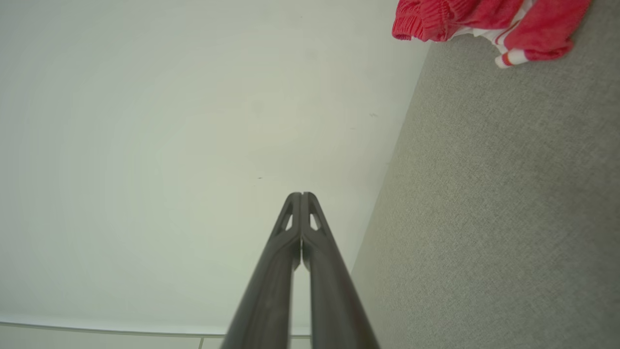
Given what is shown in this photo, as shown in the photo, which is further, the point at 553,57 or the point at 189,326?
the point at 189,326

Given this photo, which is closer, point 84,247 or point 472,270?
point 472,270

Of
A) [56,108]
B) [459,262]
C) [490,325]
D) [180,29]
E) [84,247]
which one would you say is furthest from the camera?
[84,247]

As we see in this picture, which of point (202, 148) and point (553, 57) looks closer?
point (553, 57)

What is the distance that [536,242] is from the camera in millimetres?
133

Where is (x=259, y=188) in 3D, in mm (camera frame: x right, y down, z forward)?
(-130, 37, 612)

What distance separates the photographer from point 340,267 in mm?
67

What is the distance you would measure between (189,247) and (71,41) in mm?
573

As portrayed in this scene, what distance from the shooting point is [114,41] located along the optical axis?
40.4cm

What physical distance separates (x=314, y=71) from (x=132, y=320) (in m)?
1.32

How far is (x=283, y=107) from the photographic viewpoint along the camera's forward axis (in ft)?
1.59

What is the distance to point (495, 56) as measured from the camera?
0.18 metres

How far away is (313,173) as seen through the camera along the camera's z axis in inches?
22.98

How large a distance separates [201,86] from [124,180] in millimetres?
336

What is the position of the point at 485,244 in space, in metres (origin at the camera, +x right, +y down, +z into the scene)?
(0.128, 0.052, 0.171)

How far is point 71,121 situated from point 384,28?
657mm

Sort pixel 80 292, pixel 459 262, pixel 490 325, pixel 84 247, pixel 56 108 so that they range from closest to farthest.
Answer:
pixel 490 325 → pixel 459 262 → pixel 56 108 → pixel 84 247 → pixel 80 292

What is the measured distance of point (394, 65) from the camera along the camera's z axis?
43.3 cm

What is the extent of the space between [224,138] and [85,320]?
133.2cm

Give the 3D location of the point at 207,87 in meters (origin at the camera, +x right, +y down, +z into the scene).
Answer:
(-0.199, -0.169, 0.459)

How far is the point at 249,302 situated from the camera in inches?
2.25

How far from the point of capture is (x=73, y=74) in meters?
0.43

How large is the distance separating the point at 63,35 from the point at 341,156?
57.3 cm
